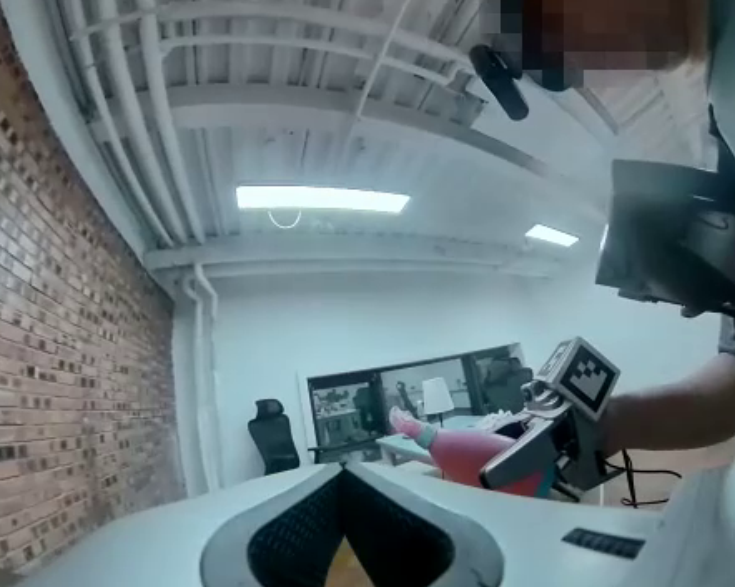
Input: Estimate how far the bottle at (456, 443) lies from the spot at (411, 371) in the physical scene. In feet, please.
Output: 9.5
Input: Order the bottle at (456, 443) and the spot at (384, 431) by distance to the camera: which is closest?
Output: bottle at (456, 443)
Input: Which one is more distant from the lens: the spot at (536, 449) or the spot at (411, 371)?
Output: spot at (411, 371)
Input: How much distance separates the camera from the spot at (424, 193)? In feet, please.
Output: 8.1
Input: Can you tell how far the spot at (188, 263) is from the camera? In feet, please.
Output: 6.1
